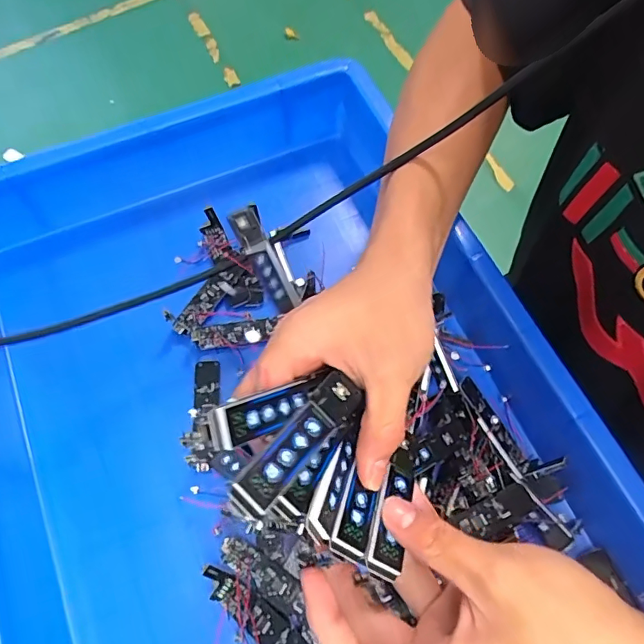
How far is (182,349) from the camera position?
39.1 centimetres

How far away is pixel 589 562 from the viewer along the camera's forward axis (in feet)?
1.07

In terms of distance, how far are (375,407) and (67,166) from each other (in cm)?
30.8

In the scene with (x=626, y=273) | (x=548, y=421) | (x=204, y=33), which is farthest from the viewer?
(x=204, y=33)

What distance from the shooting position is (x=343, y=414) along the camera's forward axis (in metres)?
0.23

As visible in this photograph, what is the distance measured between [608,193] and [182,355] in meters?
0.31

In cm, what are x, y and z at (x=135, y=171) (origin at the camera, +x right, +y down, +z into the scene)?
(-15.3, -12.4, 41.2)

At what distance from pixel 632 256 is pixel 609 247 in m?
0.02

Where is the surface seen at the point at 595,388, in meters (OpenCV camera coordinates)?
(0.206, 0.050, 0.376)

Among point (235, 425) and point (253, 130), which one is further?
point (253, 130)

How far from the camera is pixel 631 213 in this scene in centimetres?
27.6

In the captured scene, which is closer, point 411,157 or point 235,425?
point 235,425

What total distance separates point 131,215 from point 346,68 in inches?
8.71

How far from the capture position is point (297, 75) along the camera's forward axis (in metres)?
0.41

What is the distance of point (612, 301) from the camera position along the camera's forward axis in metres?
0.31

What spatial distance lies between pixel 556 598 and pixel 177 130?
388mm

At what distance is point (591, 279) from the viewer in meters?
0.32

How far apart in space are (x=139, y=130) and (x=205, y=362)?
18.8cm

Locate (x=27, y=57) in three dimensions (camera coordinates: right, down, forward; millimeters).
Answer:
(-1000, -897, 1698)

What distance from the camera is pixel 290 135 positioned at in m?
0.45

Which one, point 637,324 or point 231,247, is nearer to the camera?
point 637,324

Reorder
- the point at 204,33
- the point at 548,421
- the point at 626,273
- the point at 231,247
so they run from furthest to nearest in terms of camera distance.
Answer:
the point at 204,33 > the point at 231,247 > the point at 548,421 > the point at 626,273

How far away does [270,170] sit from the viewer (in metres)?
0.46
